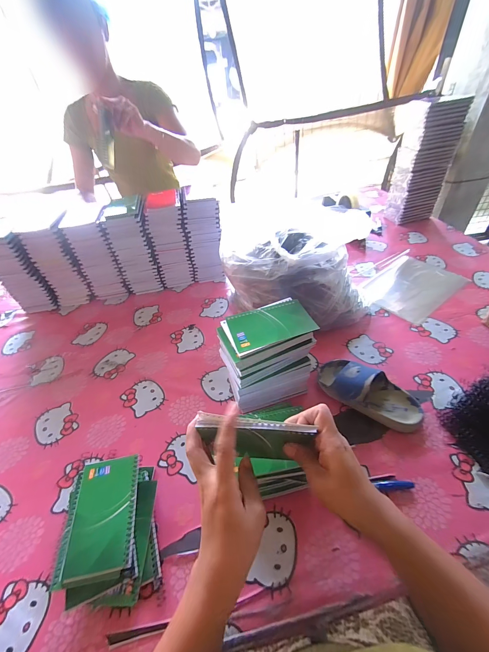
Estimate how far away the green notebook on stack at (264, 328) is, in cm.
43.5
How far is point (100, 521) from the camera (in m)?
0.368
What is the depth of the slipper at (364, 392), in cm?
48.1
